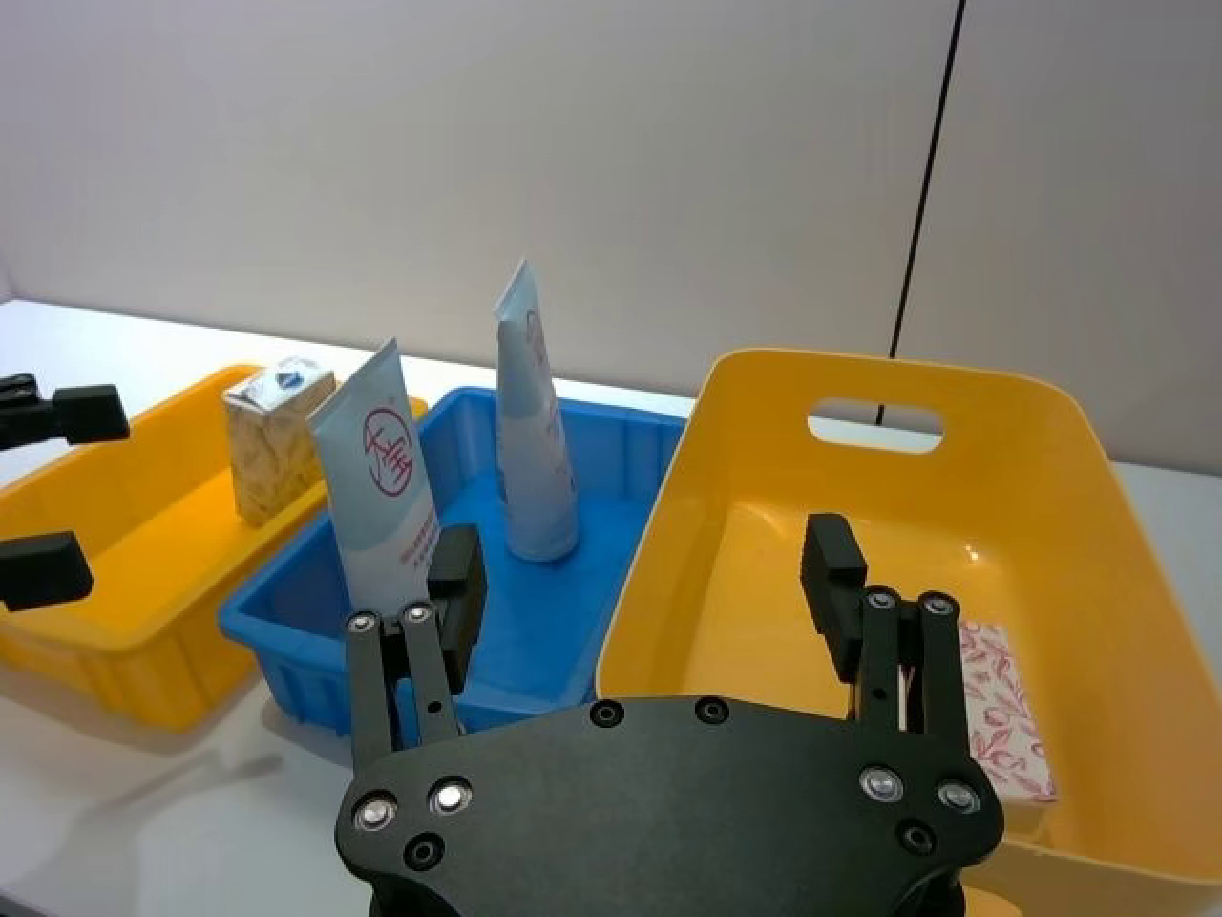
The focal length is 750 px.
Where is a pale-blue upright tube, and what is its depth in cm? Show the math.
Location: (533, 447)
Edges: (497, 417), (559, 409)
Apparent size = sqrt((559 - 497)^2 + (417 - 409)^2) = 63 px
Physical size ≈ 3.4 cm
Distance from the camera = focal length * physical size / apparent size = 750 * 3.4 / 63 = 40.5 cm
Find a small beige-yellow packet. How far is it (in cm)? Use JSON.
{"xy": [275, 444], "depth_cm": 42.4}
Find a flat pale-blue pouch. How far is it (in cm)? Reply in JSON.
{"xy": [382, 497], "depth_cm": 30.7}
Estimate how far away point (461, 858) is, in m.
0.10
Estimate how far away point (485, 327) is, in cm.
64.7
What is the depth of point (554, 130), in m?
0.53
